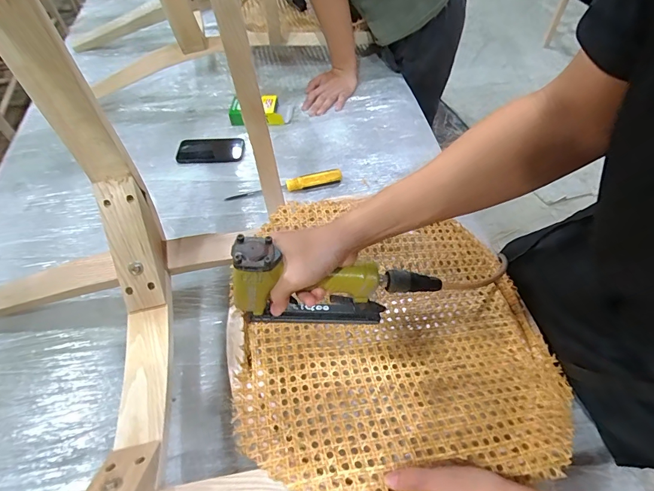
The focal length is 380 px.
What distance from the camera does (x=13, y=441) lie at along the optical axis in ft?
1.663

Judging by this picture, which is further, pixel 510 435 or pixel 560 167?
pixel 510 435

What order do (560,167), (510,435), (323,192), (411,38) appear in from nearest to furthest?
1. (560,167)
2. (510,435)
3. (323,192)
4. (411,38)

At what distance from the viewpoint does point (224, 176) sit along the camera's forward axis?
2.667 feet

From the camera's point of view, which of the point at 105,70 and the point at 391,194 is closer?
the point at 391,194

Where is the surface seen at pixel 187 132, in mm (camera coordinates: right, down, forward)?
(-334, -270, 904)

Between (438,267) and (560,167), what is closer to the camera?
(560,167)

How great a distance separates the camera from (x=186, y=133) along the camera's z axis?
2.966 ft

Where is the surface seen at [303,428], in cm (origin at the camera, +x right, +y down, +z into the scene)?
(-2.6, 20.7, 42.8)

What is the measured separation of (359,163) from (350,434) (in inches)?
22.10

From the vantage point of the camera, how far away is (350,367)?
494mm

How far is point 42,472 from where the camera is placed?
484mm

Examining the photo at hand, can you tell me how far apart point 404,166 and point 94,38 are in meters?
1.012

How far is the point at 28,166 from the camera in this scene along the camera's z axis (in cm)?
84.6

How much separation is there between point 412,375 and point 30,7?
57.4 cm

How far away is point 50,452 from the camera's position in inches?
19.63

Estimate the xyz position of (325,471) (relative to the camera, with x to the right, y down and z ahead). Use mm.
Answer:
(-1, 233, 390)

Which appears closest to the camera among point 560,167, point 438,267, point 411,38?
point 560,167

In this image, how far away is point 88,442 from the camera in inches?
19.90

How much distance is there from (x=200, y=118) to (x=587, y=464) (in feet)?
3.251

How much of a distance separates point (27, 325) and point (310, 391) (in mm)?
490

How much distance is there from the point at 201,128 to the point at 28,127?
43.5 centimetres

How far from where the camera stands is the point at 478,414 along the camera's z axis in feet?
1.473
